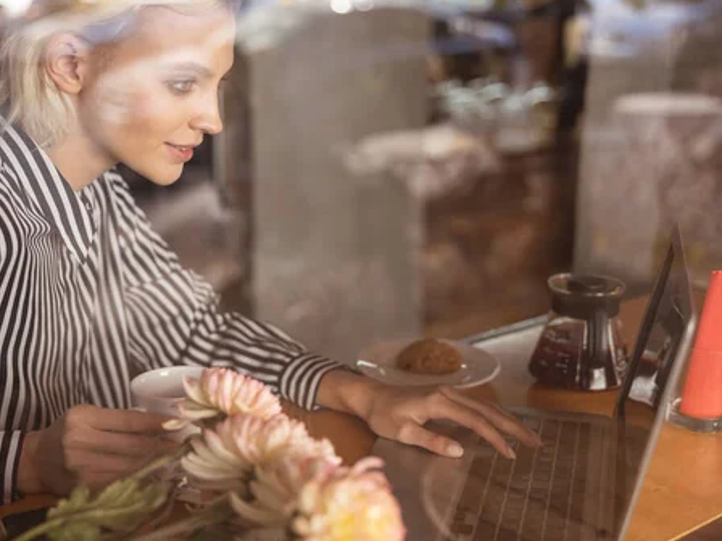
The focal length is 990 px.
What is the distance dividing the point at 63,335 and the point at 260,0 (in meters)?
2.17

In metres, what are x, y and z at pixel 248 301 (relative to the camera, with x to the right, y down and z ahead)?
(-0.36, 0.10, 3.20)

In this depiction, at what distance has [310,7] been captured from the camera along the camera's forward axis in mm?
3343

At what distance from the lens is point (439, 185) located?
3928 millimetres

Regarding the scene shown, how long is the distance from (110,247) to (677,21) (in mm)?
2585

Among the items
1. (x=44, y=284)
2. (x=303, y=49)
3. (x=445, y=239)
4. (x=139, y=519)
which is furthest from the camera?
(x=445, y=239)

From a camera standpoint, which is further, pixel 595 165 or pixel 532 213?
pixel 532 213

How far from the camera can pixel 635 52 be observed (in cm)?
338

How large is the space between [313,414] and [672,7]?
2.62 m

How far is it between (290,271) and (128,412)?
7.92ft

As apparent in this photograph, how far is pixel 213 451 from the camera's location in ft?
2.57

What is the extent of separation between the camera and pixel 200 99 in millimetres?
1204

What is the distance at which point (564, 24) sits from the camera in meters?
4.09

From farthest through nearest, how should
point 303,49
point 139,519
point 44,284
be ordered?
1. point 303,49
2. point 44,284
3. point 139,519

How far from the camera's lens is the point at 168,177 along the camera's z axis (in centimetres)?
128

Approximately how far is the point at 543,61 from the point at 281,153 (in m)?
1.41

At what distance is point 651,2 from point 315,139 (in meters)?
1.25

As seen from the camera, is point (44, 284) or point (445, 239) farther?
point (445, 239)

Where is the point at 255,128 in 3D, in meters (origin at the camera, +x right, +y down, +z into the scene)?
(-0.35, -0.47, 3.25)

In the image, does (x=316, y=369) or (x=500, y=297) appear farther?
(x=500, y=297)

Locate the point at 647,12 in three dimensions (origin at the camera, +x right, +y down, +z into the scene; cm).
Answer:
(98, -89, 344)

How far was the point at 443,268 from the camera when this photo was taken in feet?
13.0

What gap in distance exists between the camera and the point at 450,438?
1.14 metres
